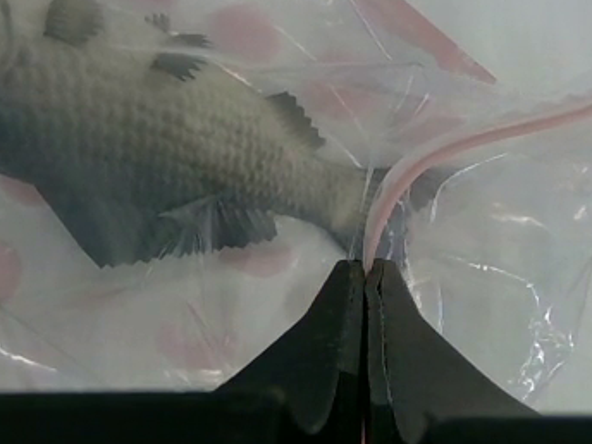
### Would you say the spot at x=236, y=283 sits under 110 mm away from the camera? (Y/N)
N

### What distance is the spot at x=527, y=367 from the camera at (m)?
0.285 m

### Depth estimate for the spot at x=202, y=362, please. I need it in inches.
9.7 in

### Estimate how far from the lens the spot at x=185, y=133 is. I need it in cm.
23.3 cm

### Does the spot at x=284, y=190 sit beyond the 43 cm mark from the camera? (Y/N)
N

